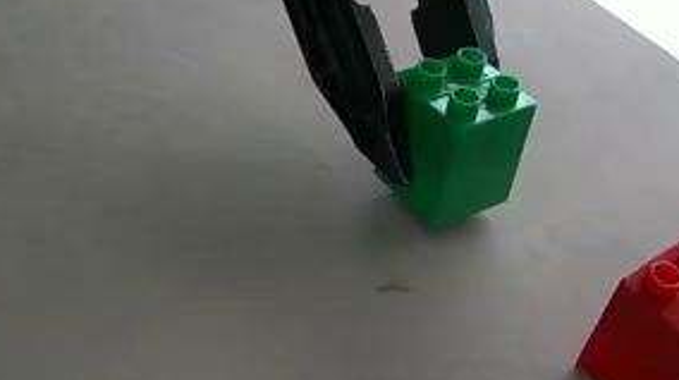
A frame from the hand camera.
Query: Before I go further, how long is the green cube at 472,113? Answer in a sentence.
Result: Measured end to end, the green cube at 472,113 is approximately 51 mm.
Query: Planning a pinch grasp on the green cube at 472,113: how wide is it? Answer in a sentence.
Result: Width-wise, the green cube at 472,113 comes in at 34 mm.
